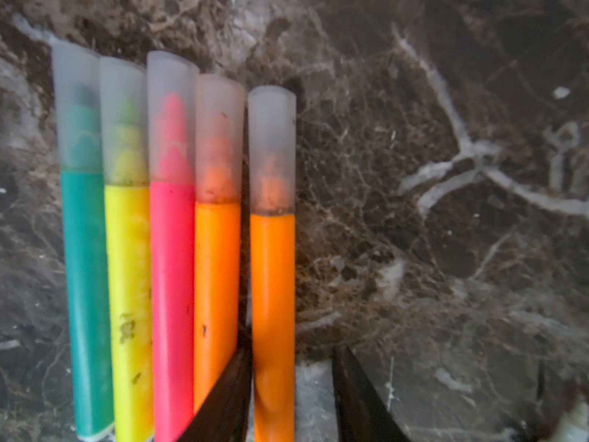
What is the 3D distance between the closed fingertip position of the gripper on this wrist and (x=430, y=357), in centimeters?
5.3

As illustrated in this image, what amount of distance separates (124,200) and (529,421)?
0.169 meters

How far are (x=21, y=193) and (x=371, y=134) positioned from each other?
136mm

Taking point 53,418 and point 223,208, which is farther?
point 53,418

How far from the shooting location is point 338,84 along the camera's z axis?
0.273ft

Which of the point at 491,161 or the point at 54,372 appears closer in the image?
the point at 491,161

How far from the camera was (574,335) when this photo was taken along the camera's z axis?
0.092 meters

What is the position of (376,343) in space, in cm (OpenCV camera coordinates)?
(3.2, 4.4, 9.7)

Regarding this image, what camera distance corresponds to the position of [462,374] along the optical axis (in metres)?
0.097

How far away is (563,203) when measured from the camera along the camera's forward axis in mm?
85

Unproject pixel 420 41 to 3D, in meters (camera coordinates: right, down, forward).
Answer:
(0.041, -0.054, 0.080)

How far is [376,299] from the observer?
3.70 inches

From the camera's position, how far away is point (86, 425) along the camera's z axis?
0.305ft

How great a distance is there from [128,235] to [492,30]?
133mm

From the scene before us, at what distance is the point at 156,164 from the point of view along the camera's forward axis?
0.079 metres

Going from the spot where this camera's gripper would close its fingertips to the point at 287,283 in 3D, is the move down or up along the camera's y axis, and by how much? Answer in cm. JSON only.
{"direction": "up", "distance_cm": 3.1}

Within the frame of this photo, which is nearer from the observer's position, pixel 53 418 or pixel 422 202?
pixel 422 202

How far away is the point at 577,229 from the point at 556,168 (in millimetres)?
22

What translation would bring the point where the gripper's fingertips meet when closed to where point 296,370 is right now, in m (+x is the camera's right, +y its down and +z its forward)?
(0.001, 0.006, 0.005)

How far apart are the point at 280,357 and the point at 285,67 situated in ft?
0.303

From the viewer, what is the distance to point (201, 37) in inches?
3.29

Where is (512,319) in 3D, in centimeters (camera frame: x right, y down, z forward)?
(8.0, 3.4, 9.2)

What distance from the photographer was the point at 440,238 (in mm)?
89

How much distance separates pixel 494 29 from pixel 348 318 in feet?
0.334

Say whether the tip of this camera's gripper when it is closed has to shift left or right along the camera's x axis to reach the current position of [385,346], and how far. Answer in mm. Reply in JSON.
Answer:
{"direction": "right", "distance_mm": 36}
